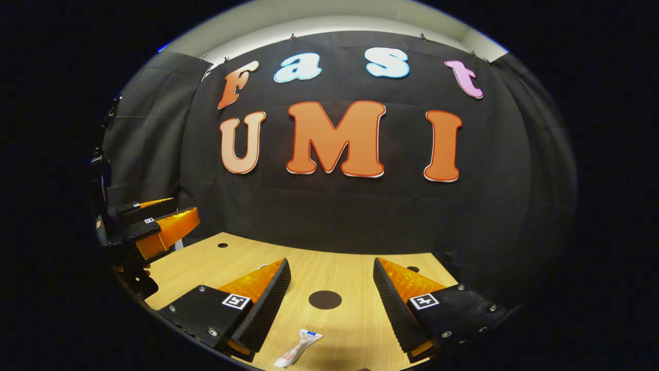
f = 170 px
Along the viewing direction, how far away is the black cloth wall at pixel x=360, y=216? 589 mm
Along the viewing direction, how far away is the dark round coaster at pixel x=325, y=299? 355 mm
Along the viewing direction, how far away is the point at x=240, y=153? 643 mm
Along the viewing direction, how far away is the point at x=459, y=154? 453 mm
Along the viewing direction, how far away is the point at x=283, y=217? 658 mm
